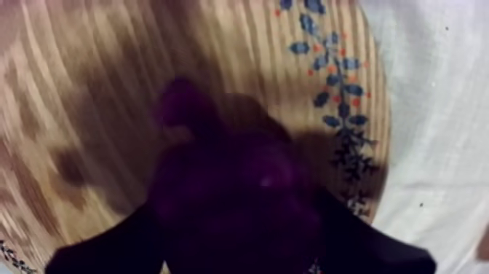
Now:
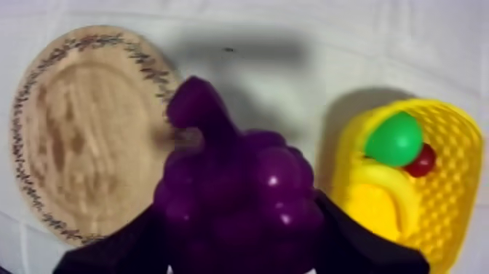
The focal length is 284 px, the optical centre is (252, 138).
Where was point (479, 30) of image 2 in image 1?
out of view
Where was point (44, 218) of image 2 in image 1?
out of view
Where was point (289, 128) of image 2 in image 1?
out of view
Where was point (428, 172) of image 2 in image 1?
out of view
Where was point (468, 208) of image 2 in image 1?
out of view
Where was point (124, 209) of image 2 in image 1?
out of view
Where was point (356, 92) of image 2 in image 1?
out of view
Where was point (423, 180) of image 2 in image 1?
out of view
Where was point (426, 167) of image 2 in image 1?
out of view
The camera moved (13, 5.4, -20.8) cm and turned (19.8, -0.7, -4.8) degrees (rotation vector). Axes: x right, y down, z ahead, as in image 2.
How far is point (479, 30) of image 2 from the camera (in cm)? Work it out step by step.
In image 1: out of view, so can't triangulate
Depth by eye ≈ 32.5 cm
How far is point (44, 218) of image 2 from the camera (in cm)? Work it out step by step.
In image 1: out of view, so can't triangulate
Depth by eye ≈ 32.9 cm
